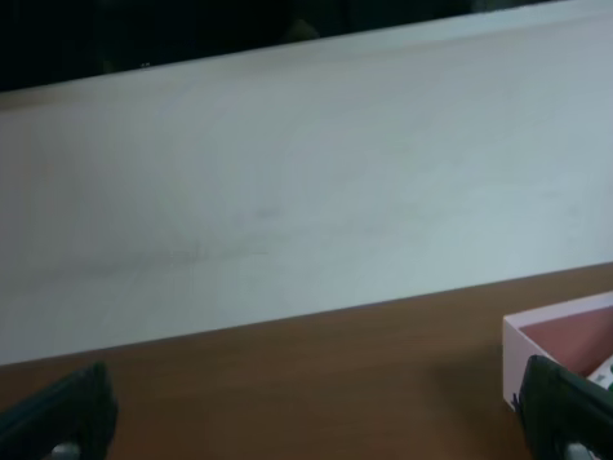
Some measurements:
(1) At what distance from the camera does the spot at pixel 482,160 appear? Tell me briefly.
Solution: From where the picture was taken, the spot at pixel 482,160 is about 23.3 inches away.
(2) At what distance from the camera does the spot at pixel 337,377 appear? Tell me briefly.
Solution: From where the picture was taken, the spot at pixel 337,377 is about 19.2 inches away.
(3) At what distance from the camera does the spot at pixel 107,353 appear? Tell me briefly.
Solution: From where the picture was taken, the spot at pixel 107,353 is about 25.2 inches away.
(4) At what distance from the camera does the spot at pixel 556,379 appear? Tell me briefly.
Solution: From where the picture was taken, the spot at pixel 556,379 is about 3.1 inches away.
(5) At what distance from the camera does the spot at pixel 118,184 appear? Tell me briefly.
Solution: From where the picture was taken, the spot at pixel 118,184 is about 23.2 inches away.
